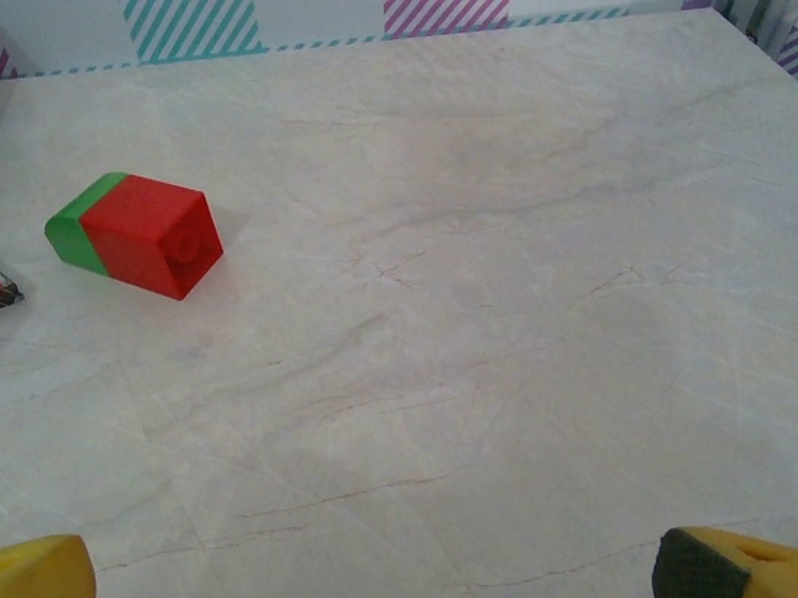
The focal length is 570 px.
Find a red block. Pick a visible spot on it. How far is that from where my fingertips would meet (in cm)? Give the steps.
Where the fingertips would meet: pixel (374, 564), depth ≈ 9.3 cm
Red block: pixel (151, 230), depth ≈ 21.1 cm
Ahead = object depth − fingertip depth = 21.1 − 9.3 = 11.8 cm
Right of the fingertips ≈ -8.1 cm
Down from the fingertips ≈ -7.9 cm
Total distance = √(ahead² + right² + down²) = √(11.8² + (-8.1)² + (-7.9)²) = 16.3 cm
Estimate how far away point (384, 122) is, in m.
0.306
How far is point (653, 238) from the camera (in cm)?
23.5
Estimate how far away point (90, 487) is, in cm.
18.0
